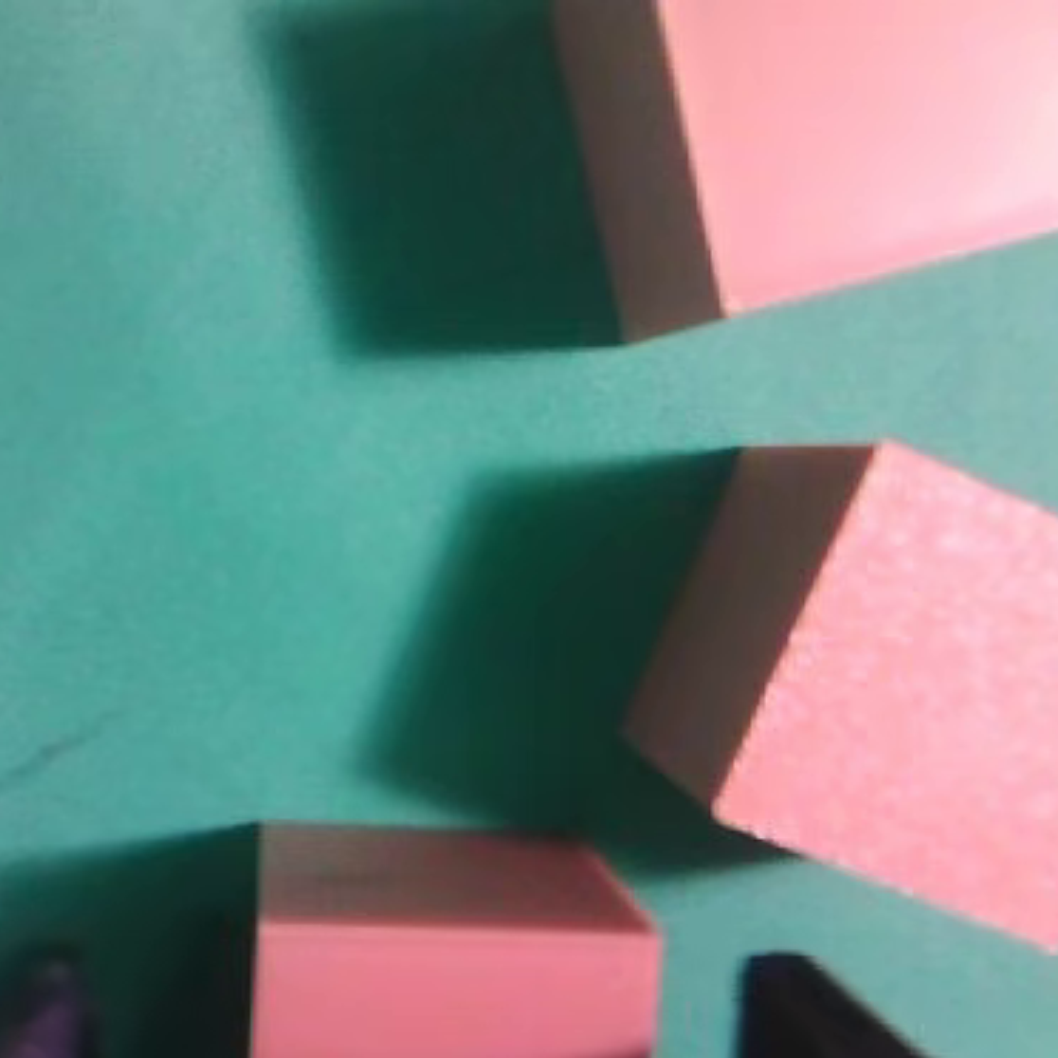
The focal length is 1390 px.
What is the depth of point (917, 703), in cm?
10.5
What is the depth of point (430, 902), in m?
0.111
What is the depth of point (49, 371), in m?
0.124
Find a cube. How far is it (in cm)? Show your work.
Pixel: (914, 681)
Opposite edges: (836, 863), (1003, 493)
Apparent span = √((1003 - 836)² + (863 - 493)²) = 406 px
Real span ≈ 3.0 cm
Distance from the camera = focal length · real span / apparent span = 1390 · 3.0 / 406 = 10.3 cm
